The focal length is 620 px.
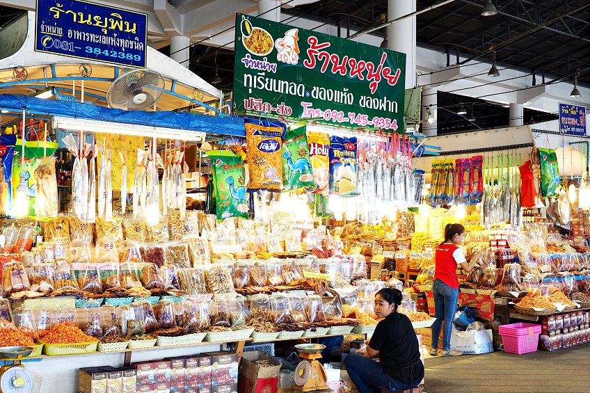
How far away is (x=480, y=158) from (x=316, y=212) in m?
3.18

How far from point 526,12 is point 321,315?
40.9ft

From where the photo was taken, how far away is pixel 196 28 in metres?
14.7

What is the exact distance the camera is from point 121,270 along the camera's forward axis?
609 centimetres

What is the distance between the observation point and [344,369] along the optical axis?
618 cm

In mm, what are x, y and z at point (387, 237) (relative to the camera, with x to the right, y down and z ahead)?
(1857, 824, 12533)

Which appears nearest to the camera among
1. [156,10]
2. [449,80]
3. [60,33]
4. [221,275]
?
[60,33]

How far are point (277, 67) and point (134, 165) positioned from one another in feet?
5.96

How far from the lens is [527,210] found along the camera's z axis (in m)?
10.1

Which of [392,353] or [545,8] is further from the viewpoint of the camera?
[545,8]

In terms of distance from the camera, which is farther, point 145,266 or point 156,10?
point 156,10

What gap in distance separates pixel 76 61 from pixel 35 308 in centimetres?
230

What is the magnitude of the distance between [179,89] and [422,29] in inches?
497

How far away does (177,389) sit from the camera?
5.22 m

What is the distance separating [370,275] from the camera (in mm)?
12147

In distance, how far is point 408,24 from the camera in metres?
11.8

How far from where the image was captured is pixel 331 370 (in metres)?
5.70

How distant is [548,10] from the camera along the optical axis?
16.9 meters

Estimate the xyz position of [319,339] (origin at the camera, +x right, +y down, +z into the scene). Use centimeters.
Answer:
(27, 154, 669)

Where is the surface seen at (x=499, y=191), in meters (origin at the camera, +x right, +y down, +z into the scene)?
(2.98, -0.07, 9.21)

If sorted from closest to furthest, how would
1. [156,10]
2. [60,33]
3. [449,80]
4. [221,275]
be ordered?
[60,33] < [221,275] < [156,10] < [449,80]

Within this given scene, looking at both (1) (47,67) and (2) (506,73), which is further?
(2) (506,73)

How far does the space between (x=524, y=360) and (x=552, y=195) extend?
8.27 ft
